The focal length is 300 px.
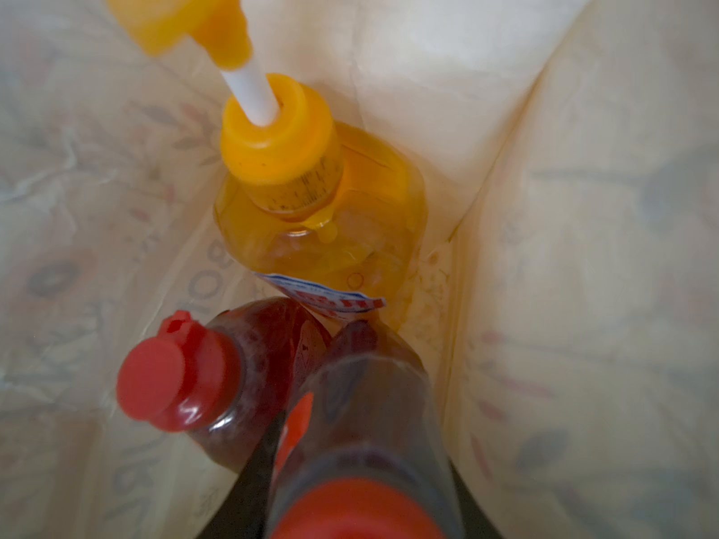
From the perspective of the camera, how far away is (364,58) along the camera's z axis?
3.31 inches

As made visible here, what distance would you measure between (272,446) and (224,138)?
0.233ft

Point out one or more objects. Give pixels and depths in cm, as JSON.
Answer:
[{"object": "pump bottle", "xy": [322, 223], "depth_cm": 9.5}, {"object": "held dark-red bottle", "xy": [360, 409], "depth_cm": 6.9}]

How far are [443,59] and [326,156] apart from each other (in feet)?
0.136

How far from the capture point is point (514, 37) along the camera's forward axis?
7.4 cm

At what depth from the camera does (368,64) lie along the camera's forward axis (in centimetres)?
8.6

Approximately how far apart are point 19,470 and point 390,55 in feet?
0.627

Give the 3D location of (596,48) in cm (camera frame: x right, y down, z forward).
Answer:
(4.9, -4.2, 6.2)

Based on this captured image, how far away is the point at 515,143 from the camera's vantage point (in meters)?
0.092

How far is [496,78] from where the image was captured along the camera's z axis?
8.4cm

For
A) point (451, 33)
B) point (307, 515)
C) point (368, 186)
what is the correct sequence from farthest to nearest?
point (368, 186)
point (451, 33)
point (307, 515)

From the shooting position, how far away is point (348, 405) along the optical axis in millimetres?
70

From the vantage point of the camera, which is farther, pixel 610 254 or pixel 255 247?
pixel 255 247

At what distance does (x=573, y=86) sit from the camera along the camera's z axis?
6.8 cm

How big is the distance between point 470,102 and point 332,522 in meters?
0.104

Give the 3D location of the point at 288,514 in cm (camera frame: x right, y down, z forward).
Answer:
(-1.3, 4.2, 5.6)

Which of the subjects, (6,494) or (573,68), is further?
(6,494)

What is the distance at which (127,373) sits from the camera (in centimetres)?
7.6
